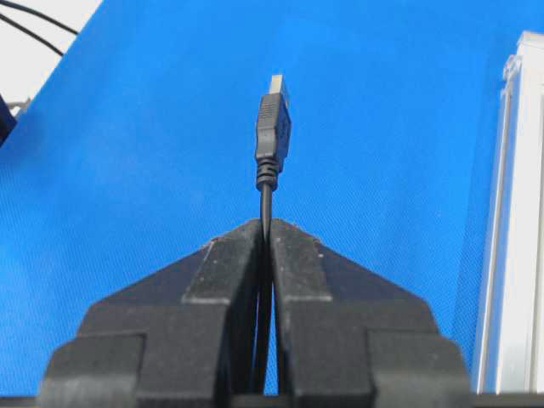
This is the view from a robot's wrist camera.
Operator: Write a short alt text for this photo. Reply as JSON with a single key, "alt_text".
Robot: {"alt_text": "A robot gripper's dark jaws holding a black cable with a connector at its end, above a blue surface"}
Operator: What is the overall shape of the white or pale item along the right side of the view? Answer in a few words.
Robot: long and straight-edged, like a rectangle
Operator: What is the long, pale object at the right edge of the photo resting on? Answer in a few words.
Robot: a blue surface
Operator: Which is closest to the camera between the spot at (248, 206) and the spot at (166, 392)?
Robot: The spot at (166, 392), I think.
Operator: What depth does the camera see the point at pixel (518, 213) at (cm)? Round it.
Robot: Maybe 25 cm.
